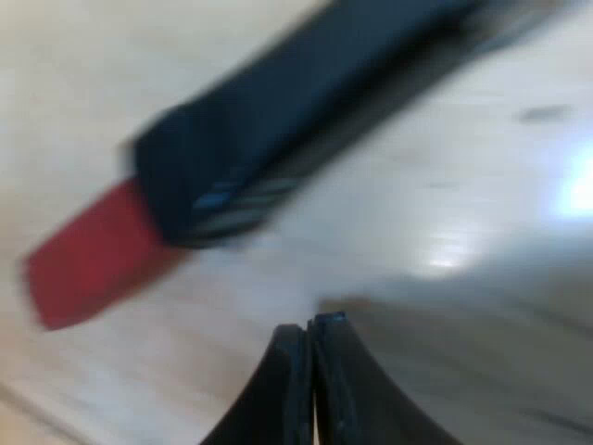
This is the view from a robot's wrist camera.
How much farther off is the spot at 208,373 than the spot at 559,98, in mm? No need to be exact.
=> 53
which one is more distant the spot at 393,277 or the dark handle seen at 297,103
=> spot at 393,277
Depth to the spot at 517,108, please. [mm] No need to be exact.
=> 105
In this picture, how far from the camera is the spot at 519,260, in mm? No need to be exact.
=> 108
The spot at 510,355 is how far from the camera, in mm? No need to be exact.
=> 112
